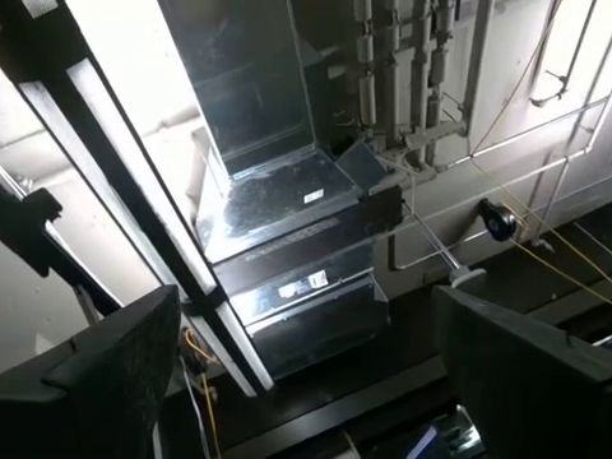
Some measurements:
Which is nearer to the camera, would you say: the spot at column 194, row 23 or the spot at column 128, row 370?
The spot at column 128, row 370.
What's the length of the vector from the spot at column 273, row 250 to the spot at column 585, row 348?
251 centimeters.
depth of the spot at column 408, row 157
278 centimeters.
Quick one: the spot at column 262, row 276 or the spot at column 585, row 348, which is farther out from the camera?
The spot at column 262, row 276.
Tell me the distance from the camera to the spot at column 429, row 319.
383 centimeters.
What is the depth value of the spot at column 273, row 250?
257 centimeters.
